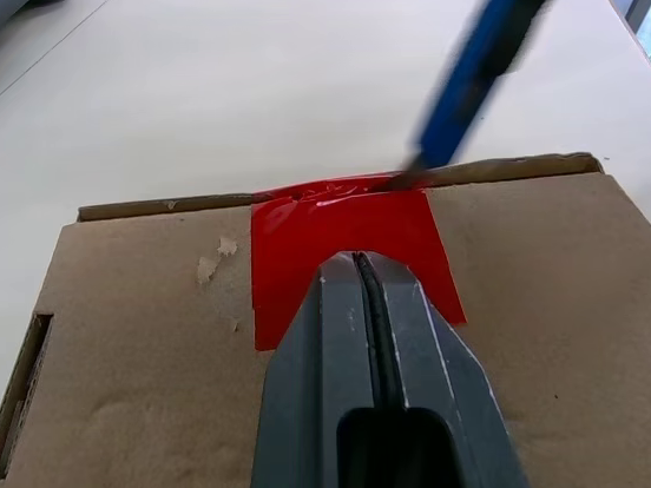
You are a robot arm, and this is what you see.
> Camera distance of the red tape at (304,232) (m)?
Around 0.115 m.
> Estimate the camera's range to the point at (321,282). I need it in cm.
Close to 7.5 cm.
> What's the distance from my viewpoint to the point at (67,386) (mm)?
93 mm or so.
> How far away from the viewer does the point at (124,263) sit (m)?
Estimated at 0.113 m.
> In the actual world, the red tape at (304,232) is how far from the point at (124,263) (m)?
Roughly 0.045 m.
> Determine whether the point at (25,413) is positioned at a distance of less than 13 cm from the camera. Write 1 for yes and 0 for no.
1
